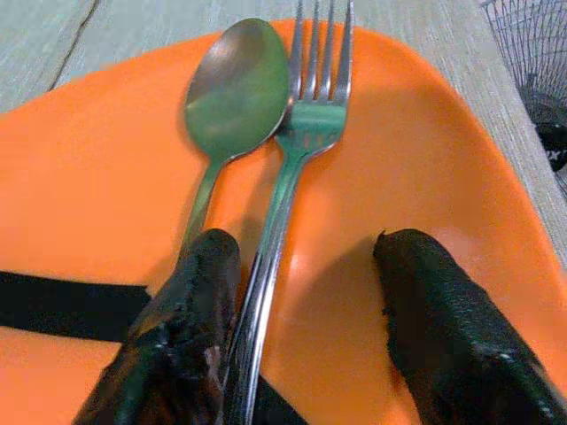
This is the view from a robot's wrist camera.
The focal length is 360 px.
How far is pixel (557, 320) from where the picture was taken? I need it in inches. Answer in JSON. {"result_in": 3.4}
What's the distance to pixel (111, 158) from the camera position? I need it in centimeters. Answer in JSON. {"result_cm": 14.0}
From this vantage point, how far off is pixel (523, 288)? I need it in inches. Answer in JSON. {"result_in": 3.6}
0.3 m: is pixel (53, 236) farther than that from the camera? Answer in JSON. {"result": false}
